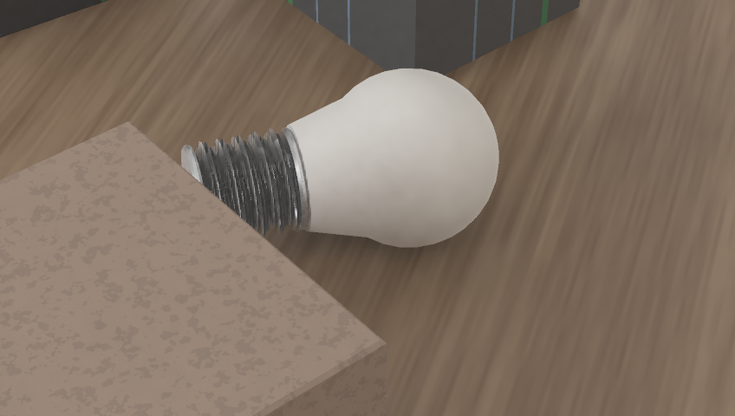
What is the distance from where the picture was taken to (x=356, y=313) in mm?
386

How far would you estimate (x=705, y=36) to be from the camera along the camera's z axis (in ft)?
1.552

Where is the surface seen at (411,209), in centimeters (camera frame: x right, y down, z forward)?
(1.0, 0.0, 37.8)

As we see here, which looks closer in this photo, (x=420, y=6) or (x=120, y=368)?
(x=120, y=368)

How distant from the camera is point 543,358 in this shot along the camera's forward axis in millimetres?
375

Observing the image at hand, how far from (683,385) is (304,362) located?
0.120 meters

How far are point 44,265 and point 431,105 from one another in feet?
0.370

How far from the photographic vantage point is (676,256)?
15.81 inches

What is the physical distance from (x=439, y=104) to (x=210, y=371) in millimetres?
120

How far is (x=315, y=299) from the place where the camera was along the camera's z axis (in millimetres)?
294

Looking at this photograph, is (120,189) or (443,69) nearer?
(120,189)

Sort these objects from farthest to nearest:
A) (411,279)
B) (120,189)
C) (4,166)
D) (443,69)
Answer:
(443,69)
(4,166)
(411,279)
(120,189)

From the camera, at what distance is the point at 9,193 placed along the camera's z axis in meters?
0.317

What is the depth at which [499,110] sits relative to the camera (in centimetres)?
44.6

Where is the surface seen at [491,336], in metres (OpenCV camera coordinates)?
(0.029, 0.030, 0.380)

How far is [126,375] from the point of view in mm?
280

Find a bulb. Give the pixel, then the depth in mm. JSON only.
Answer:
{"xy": [364, 164], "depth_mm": 377}

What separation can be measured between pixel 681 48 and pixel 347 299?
0.141 m
